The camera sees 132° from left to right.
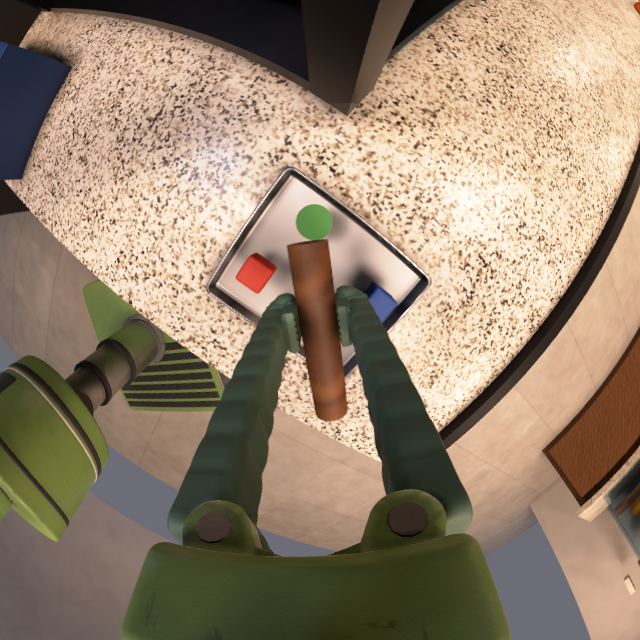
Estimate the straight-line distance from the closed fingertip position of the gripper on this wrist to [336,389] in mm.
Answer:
67

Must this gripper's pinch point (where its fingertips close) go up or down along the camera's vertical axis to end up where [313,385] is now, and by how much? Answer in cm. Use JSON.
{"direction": "down", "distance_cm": 6.2}

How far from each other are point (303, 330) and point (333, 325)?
0.96 inches

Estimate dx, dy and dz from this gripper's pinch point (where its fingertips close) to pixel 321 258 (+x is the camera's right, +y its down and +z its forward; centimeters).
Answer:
(0.3, -4.0, -3.6)

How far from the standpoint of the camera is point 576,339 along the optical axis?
56.29 inches

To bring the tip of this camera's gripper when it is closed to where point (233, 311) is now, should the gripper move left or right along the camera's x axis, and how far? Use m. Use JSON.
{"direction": "left", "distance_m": 0.116}

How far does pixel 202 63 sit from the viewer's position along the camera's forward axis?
254 millimetres

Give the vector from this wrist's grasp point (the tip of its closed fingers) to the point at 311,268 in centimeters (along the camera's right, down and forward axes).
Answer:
(-0.4, -3.2, -3.7)

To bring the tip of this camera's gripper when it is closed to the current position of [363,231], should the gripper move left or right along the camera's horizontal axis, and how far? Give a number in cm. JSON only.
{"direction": "right", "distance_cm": 5.9}

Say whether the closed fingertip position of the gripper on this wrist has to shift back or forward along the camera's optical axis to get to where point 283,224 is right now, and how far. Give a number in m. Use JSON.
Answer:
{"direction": "forward", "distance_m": 0.111}

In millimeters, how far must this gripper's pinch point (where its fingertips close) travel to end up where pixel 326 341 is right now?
27

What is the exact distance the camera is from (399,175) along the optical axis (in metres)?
0.32

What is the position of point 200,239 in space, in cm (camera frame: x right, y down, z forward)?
(-16.9, -11.4, 35.5)

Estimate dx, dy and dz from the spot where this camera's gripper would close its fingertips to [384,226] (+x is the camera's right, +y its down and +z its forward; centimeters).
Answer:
(8.8, -12.0, 11.5)

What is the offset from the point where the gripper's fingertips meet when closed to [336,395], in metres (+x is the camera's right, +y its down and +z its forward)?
(0.016, 0.071, 0.004)

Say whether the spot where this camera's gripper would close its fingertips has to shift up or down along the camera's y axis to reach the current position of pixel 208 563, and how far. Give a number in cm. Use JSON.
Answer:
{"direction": "down", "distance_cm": 5.1}

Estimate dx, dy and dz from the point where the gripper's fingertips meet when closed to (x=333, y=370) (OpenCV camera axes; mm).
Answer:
(13, 47, -5)

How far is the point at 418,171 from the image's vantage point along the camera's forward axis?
320mm

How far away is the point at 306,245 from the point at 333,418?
156 mm
